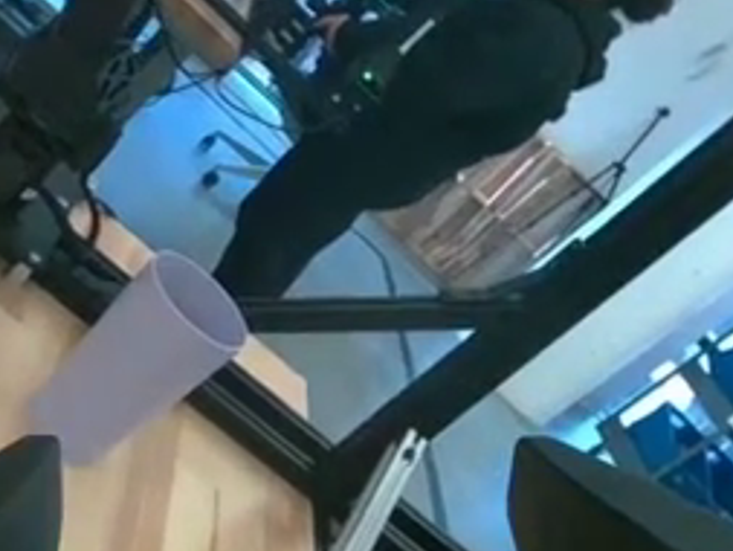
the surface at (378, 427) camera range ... 77 centimetres
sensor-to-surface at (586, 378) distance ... 477 centimetres
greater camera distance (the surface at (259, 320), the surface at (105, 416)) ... the surface at (259, 320)
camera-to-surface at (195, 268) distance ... 56 centimetres
